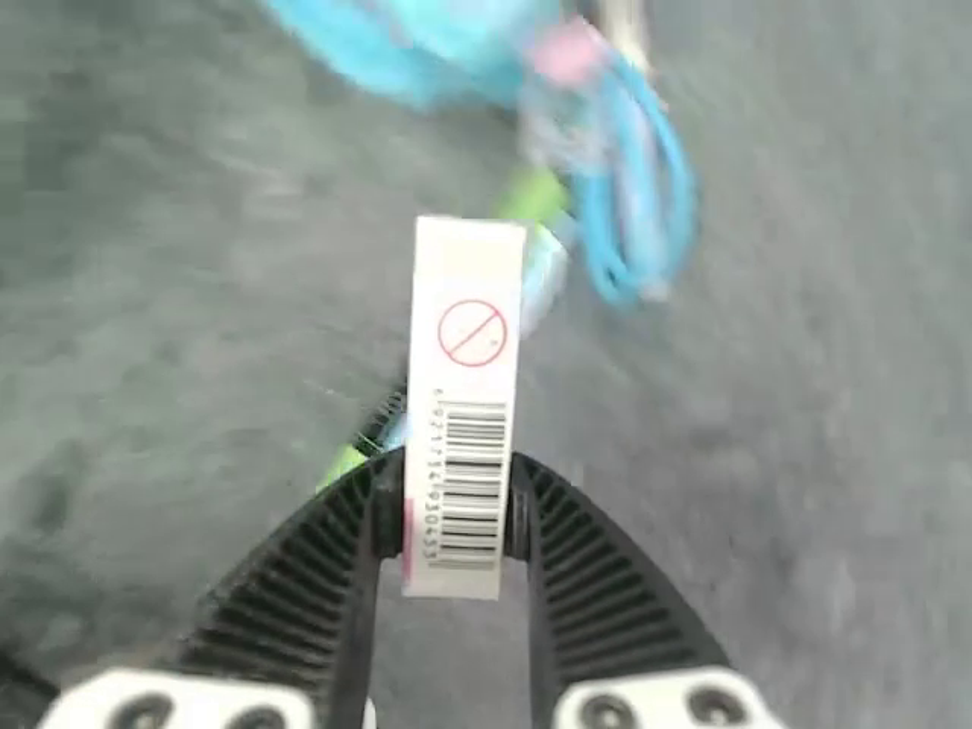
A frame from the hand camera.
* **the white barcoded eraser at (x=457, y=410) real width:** 0.02 m.
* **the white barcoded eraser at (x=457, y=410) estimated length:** 0.07 m.
